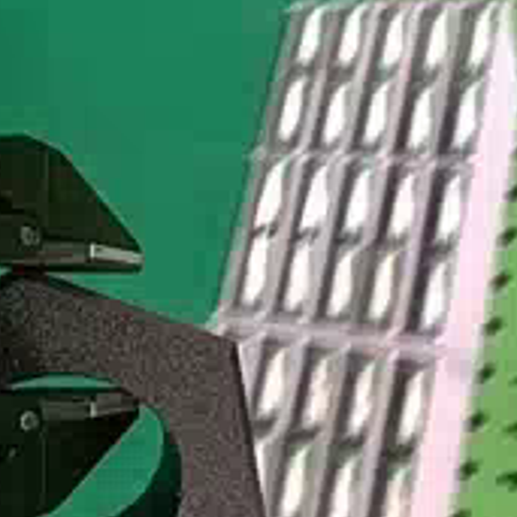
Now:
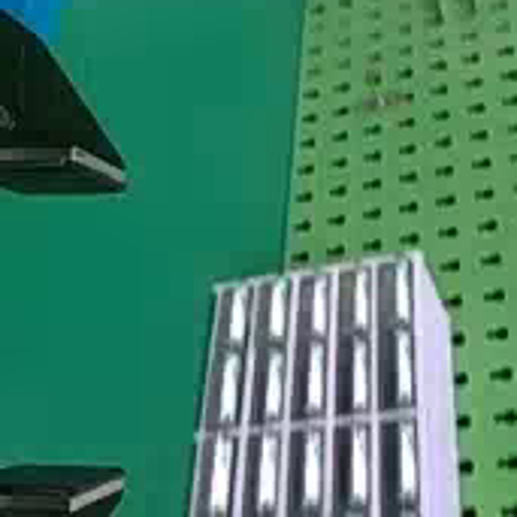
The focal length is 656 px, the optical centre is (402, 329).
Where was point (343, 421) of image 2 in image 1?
[396, 160]
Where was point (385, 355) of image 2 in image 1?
[451, 101]
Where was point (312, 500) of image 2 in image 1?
[353, 228]
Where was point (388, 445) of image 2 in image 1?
[435, 190]
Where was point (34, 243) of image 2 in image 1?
out of view
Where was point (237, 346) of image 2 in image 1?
[304, 68]
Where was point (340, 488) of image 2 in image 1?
[382, 222]
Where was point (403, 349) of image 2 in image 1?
[471, 96]
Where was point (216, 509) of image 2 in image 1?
[264, 223]
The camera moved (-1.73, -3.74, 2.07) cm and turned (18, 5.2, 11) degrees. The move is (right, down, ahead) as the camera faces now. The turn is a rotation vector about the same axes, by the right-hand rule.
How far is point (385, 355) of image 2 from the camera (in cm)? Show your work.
In image 1: (451, 101)
Lens distortion: small
With the camera's turn undone = (451, 101) rotated by (-18, -5.2, -11) degrees = (367, 315)
Shift in y = 315 - 355 = -40 px
Pixels from centre = 315 - 329 = -14 px
Depth = (focal length * move down - pixels from centre * move ahead) / shift = (656 * (-3.74) - (-14) * 2.07) / (-40) = (-2453.44 - (-28.98)) / (-40) = -2424.46 / (-40) = 60.6 cm
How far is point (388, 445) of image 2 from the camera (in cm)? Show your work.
In image 1: (435, 190)
Lens distortion: small
With the camera's turn undone = (435, 190) rotated by (-18, -5.2, -11) degrees = (368, 399)
Shift in y = 399 - 445 = -46 px
Pixels from centre = 399 - 329 = 70 px
Depth = (focal length * move down - pixels from centre * move ahead) / shift = (656 * (-3.74) - 70 * 2.07) / (-46) = (-2453.44 - 144.9) / (-46) = -2598.34 / (-46) = 56.5 cm
